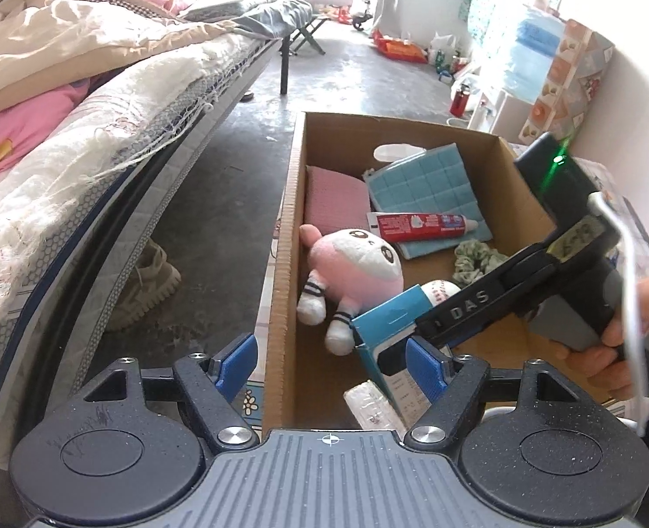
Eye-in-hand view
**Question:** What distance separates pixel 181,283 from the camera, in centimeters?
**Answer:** 79.4 centimeters

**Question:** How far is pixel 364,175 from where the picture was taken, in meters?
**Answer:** 0.426 meters

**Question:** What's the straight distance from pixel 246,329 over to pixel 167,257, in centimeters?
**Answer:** 32.2 centimeters

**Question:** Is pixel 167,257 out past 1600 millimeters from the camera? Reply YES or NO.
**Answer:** NO

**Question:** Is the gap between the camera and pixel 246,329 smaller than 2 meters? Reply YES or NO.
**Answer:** YES

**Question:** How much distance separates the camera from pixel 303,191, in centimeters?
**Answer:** 33.6 centimeters

